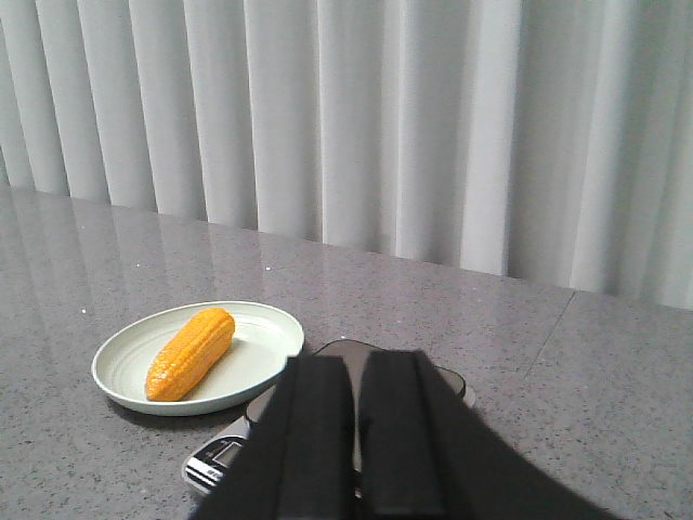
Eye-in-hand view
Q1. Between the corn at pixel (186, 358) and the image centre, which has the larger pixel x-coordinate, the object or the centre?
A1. the centre

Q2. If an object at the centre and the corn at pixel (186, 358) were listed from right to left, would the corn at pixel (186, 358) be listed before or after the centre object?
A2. after

